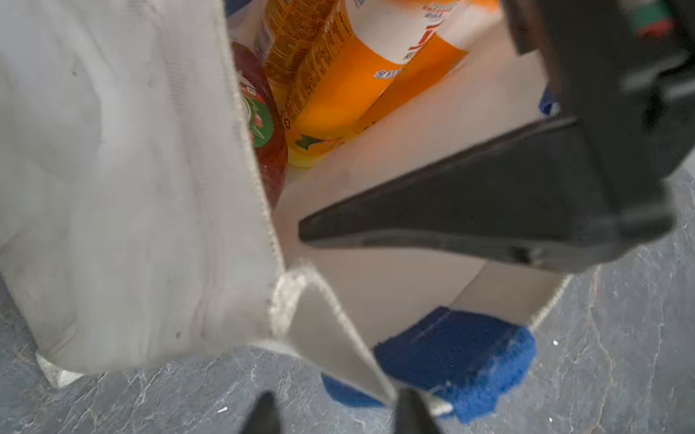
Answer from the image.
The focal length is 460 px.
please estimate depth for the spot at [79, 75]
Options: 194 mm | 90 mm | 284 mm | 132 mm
132 mm
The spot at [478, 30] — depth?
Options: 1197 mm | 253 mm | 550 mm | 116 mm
253 mm
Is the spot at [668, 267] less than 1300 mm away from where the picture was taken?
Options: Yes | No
Yes
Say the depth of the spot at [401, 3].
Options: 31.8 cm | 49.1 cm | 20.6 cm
20.6 cm
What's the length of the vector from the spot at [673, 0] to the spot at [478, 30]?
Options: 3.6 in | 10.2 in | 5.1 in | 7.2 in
7.2 in
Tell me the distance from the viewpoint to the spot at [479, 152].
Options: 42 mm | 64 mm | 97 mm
97 mm
